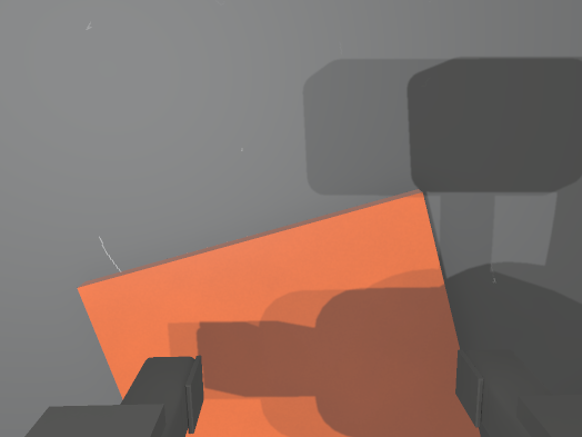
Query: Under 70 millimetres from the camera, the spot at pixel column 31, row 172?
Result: no
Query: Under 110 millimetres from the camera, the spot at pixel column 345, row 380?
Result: no
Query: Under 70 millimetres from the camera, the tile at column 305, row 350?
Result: no
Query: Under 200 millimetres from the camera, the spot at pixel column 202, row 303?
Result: yes
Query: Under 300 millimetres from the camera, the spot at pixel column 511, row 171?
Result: yes
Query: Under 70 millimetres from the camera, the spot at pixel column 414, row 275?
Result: no
